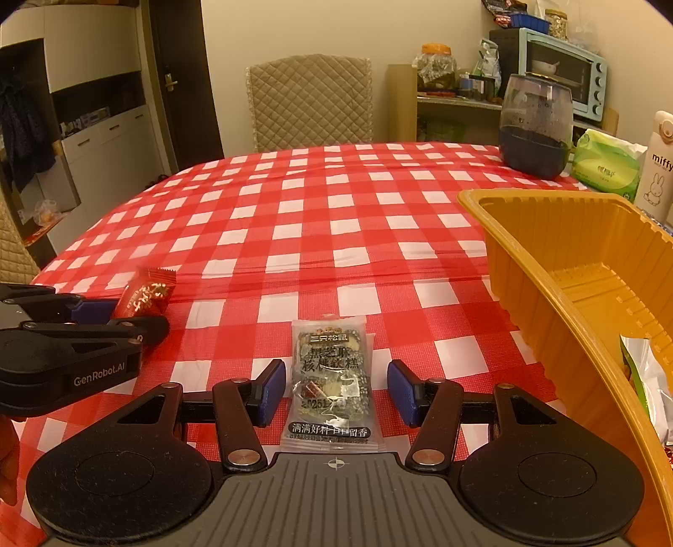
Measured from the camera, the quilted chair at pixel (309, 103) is 92.7 cm away.
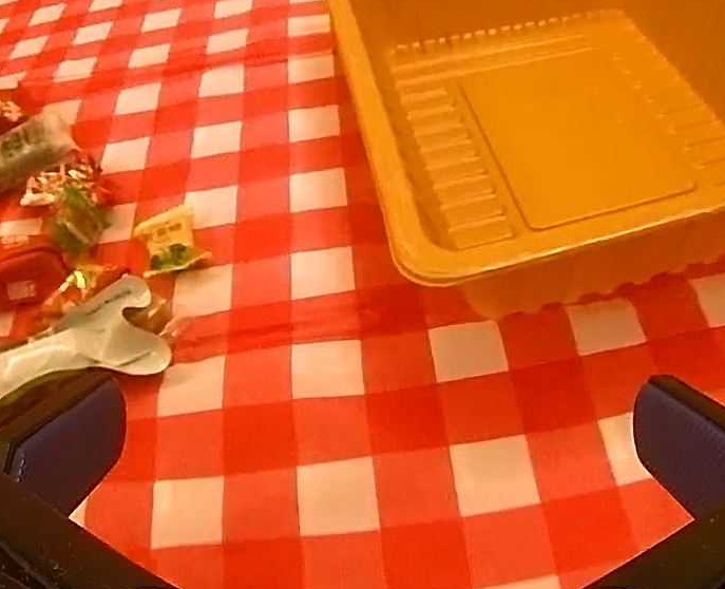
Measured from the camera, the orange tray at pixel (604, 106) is 39.5 cm away.
